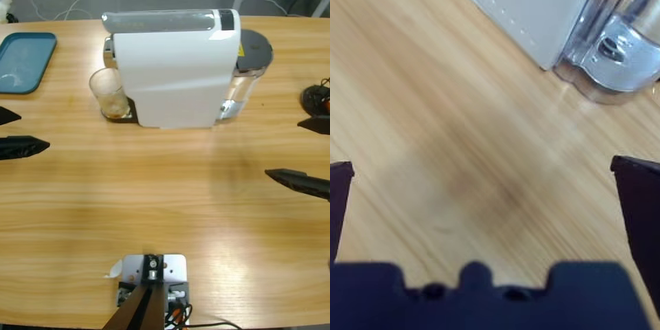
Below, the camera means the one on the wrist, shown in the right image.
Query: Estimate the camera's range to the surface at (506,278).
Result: About 25.4 cm
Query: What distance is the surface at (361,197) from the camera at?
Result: About 25.9 cm
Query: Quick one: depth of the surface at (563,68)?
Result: About 29.1 cm
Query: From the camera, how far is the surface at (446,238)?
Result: About 25.8 cm
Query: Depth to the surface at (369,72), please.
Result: About 28.7 cm
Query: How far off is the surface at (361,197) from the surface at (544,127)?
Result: About 15.6 cm
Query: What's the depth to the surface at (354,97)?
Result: About 28.0 cm
